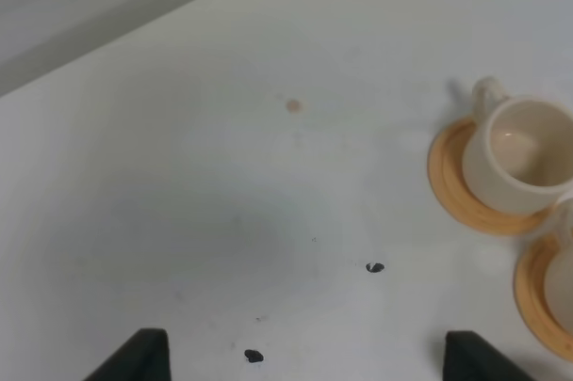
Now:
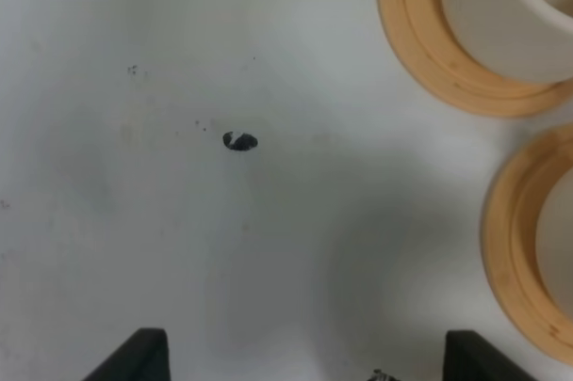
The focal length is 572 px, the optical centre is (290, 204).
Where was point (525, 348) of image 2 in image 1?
out of view
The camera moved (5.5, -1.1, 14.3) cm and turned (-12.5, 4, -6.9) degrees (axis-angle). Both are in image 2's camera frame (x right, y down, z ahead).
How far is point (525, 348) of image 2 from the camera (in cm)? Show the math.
Match in image 1: out of view, so can't triangulate
Depth ≈ 21.8 cm
